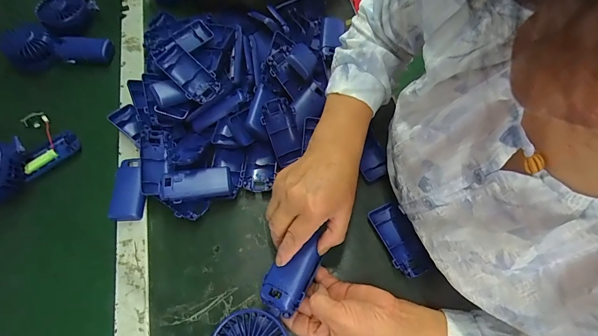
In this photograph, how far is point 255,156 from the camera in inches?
19.12

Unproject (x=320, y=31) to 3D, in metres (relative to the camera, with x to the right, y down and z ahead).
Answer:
(0.039, -0.244, 0.592)

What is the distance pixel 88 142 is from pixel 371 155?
0.457 meters

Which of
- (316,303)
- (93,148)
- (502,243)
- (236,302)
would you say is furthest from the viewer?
(93,148)

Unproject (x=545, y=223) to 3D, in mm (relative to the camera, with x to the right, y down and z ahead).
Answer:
(171, 39, 231)

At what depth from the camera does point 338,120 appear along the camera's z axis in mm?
369

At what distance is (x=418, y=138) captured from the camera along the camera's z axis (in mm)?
321

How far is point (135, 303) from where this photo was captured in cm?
40.1

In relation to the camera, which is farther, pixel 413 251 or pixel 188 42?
pixel 188 42

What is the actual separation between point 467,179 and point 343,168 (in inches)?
4.63

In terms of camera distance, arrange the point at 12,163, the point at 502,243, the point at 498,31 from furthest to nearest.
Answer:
the point at 12,163
the point at 502,243
the point at 498,31

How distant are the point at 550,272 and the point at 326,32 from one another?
1.618 feet

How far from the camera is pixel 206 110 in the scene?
479 mm

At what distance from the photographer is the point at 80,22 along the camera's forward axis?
1.834 feet

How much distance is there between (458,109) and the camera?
0.265 m

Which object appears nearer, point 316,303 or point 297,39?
point 316,303

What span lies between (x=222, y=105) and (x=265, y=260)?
227mm

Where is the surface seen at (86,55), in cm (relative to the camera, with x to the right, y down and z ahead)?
(-35.2, -18.6, 55.0)

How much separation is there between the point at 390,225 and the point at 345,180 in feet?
0.431

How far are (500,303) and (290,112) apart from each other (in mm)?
329

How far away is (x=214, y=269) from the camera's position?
1.393 feet

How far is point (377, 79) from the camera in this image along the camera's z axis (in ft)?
1.249

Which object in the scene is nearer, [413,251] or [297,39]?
[413,251]
